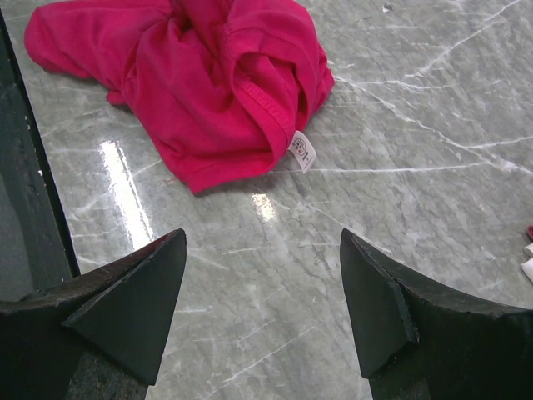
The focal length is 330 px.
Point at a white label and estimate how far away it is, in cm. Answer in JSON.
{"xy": [301, 147], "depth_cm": 29.0}
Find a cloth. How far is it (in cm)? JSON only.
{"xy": [221, 78], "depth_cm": 26.8}
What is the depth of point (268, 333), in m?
0.285
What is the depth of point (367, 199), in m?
0.327
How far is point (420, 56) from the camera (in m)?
0.383
